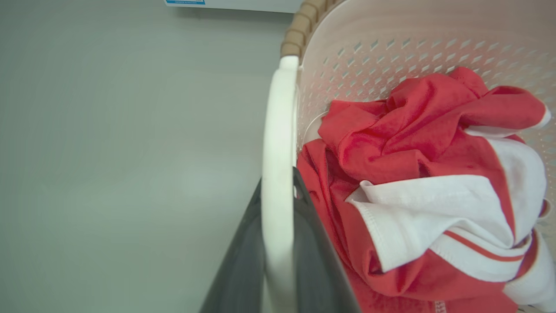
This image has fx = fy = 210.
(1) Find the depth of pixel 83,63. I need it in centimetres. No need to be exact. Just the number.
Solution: 36
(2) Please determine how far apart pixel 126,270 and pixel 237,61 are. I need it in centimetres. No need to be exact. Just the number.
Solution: 40
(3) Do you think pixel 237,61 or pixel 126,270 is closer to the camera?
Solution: pixel 126,270
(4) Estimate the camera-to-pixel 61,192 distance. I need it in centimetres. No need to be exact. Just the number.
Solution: 33
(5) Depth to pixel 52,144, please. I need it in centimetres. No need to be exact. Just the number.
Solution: 34
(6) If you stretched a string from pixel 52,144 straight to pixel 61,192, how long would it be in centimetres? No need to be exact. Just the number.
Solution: 8
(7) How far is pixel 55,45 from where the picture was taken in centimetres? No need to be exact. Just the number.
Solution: 36
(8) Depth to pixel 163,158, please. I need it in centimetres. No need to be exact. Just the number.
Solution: 36
